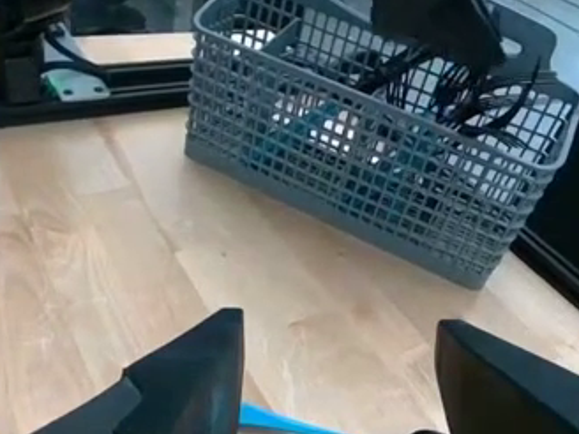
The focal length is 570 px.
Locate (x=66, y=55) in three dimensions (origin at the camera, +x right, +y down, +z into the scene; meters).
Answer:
(-0.229, -0.165, 0.590)

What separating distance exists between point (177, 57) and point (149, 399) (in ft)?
2.223

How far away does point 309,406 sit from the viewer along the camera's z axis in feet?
1.205

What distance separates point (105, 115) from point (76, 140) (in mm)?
53

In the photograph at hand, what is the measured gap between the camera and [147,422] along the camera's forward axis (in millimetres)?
62

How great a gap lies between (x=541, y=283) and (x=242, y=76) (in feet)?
1.061

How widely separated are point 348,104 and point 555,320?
0.252 meters

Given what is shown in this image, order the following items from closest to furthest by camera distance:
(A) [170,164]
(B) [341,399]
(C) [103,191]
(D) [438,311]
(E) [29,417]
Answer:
(E) [29,417]
(B) [341,399]
(D) [438,311]
(C) [103,191]
(A) [170,164]

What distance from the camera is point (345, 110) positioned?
1.516 feet

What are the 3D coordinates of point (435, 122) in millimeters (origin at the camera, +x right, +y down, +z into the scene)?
(121, -78, 475)

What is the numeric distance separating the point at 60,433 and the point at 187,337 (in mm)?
31

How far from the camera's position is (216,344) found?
0.282ft

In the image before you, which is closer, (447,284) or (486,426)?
(486,426)

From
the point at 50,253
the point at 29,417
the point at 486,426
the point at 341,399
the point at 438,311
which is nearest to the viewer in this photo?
the point at 486,426

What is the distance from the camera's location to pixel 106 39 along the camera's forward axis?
708mm

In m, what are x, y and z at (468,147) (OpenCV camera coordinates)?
(0.136, -0.053, 0.436)

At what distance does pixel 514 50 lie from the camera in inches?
18.17

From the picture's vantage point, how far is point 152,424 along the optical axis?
0.062 metres

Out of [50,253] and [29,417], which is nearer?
[29,417]

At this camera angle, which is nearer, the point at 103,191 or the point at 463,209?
the point at 463,209

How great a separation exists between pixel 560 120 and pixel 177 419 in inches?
18.06

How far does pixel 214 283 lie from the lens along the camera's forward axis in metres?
0.436

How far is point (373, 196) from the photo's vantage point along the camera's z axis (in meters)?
0.493
